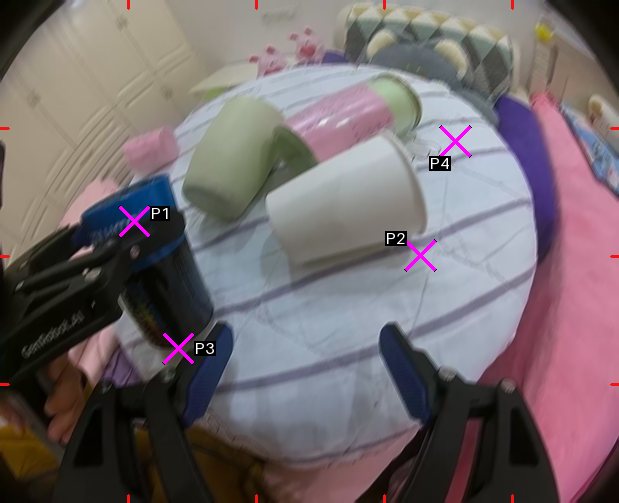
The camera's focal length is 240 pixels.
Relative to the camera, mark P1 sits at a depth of 9.9 cm.
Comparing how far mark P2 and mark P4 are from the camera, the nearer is mark P2.
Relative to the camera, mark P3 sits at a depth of 17.1 cm.
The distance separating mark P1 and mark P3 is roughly 11.9 cm.
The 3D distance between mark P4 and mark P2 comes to 15.0 cm.
